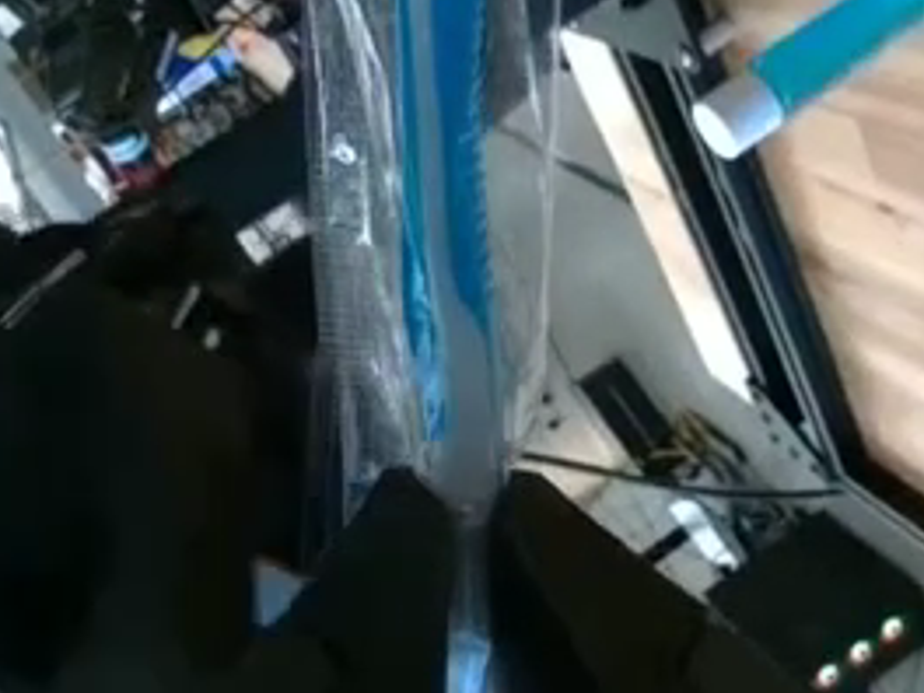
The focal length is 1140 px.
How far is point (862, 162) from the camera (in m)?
0.493
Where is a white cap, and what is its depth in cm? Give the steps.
Pixel: (743, 110)
Edge pixels: (703, 140), (771, 92)
Span in the image = √((771 − 703)² + (140 − 92)²) = 83 px
True span ≈ 2.7 cm
Distance from the camera = focal length × true span / span in the image = 1140 × 2.7 / 83 = 37.1 cm
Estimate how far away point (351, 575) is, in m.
0.078
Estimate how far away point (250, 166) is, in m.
0.507
